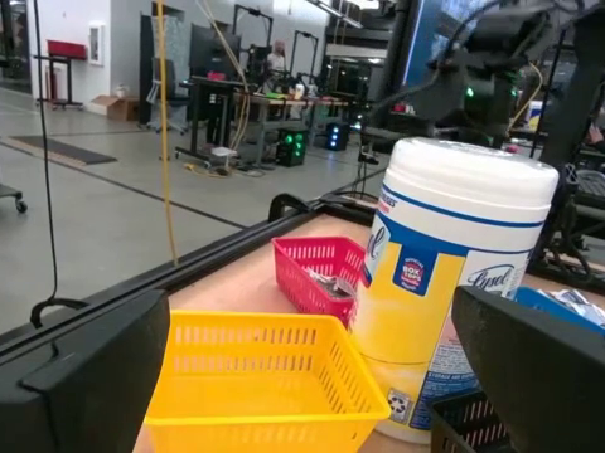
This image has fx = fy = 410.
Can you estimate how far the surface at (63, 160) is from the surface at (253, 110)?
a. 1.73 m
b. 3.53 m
a. 1.73 m
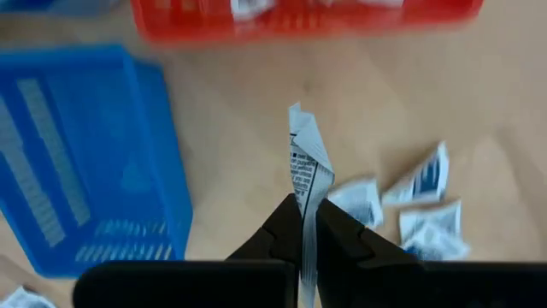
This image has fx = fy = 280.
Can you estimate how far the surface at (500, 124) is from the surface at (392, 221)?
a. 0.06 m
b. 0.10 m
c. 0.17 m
b. 0.10 m
